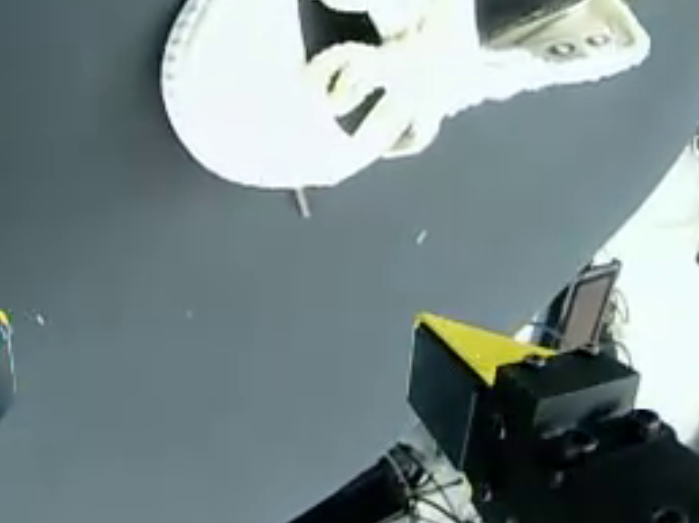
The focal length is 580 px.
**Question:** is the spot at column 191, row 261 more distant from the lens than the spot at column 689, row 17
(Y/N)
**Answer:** N.

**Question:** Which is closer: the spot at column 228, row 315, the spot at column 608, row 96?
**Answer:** spot at column 228, row 315

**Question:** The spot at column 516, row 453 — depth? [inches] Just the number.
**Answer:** 3.2

